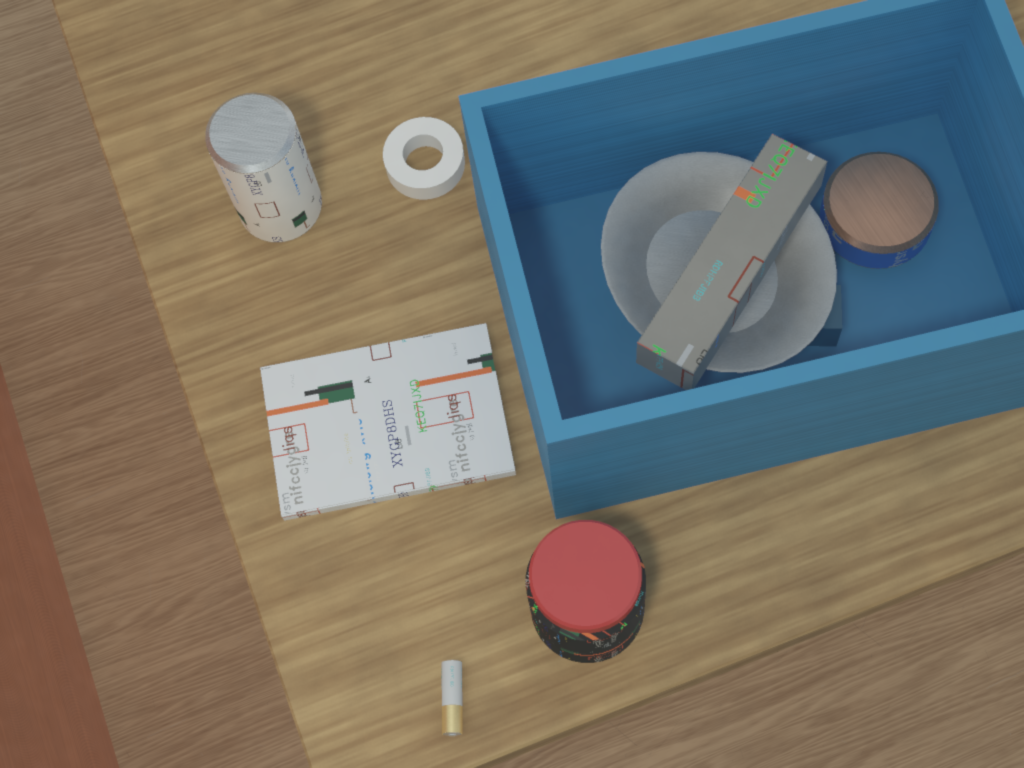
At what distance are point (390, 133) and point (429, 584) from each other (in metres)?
0.371

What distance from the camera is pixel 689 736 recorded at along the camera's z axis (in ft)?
5.878

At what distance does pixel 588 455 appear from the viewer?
109.2 cm

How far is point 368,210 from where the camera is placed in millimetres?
1308

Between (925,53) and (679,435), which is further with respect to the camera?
(925,53)

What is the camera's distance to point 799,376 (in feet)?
3.469

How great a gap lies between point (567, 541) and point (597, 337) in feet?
0.690

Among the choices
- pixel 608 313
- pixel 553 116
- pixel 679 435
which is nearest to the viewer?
pixel 679 435

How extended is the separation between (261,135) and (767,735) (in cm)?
92.8

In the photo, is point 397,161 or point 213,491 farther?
point 213,491

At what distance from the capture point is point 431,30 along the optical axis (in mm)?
1364

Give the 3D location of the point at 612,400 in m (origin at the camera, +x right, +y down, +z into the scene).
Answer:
(0.074, 0.012, 1.237)

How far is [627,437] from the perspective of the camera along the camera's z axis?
107.6cm

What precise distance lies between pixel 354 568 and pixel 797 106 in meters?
0.473

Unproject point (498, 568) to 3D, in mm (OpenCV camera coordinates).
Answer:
(-10, 133, 1199)

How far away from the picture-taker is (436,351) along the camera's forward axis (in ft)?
4.101

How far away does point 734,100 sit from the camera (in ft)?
3.979
